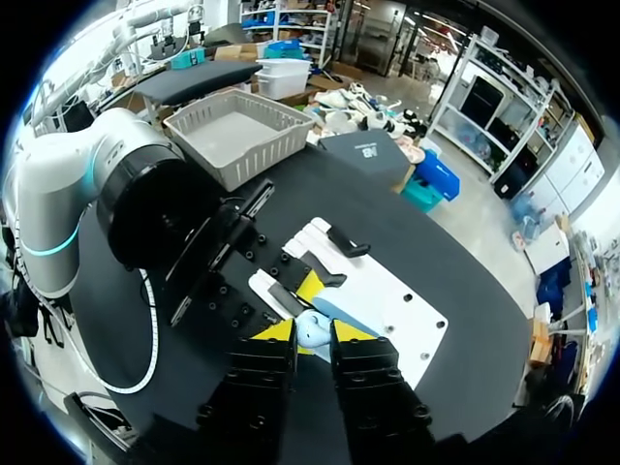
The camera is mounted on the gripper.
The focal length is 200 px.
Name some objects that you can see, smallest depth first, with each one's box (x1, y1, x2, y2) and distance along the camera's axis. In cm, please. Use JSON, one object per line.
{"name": "gray plastic basket", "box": [164, 89, 313, 192], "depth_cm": 45.5}
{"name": "dark gray box", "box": [319, 130, 410, 189], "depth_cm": 67.1}
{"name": "teal plastic bin", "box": [401, 176, 443, 213], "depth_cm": 109.1}
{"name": "white plastic storage box", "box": [255, 72, 308, 100], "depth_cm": 122.5}
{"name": "cardboard box", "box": [308, 76, 348, 90], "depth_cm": 188.3}
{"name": "cardboard box", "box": [331, 61, 363, 80], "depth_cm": 202.9}

